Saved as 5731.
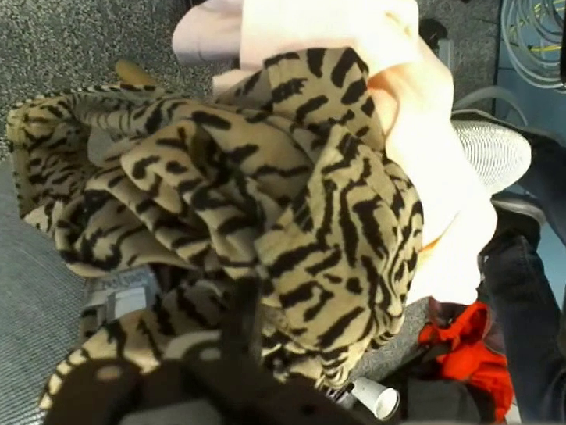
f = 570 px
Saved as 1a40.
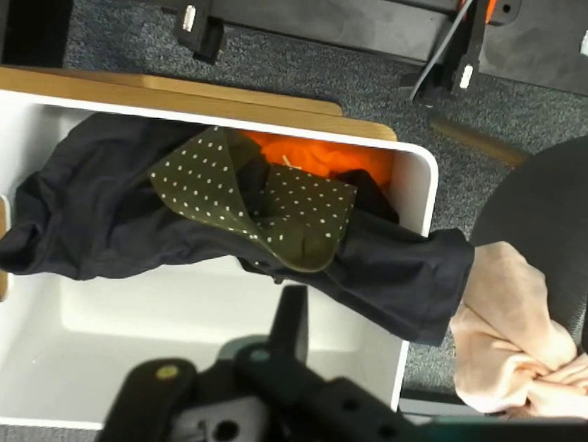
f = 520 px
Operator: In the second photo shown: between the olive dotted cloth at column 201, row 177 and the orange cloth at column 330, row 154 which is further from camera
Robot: The orange cloth
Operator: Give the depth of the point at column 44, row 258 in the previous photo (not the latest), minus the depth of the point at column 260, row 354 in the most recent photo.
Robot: 19.4 centimetres
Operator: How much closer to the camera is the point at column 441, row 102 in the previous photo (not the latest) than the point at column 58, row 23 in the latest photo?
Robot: 93.2 centimetres
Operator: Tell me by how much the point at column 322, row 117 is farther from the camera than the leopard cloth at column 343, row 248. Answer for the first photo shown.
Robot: 2.7 centimetres
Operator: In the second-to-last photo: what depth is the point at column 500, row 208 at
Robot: 115.8 centimetres
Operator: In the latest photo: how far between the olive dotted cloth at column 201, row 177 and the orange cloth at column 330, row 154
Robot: 13.8 centimetres
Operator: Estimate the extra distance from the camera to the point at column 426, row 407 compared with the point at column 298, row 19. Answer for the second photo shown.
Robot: 86.0 centimetres
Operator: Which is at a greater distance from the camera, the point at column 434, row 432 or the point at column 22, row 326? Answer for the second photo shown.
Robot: The point at column 22, row 326
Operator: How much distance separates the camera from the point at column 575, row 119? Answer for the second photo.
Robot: 121.2 centimetres
